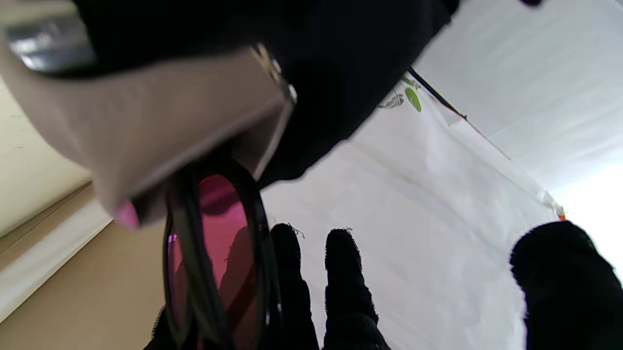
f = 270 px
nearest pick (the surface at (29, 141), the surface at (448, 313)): surface at (29, 141)
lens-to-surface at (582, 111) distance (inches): 33.4
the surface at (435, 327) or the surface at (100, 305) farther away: surface at (435, 327)
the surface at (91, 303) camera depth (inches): 13.0
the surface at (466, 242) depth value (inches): 22.8
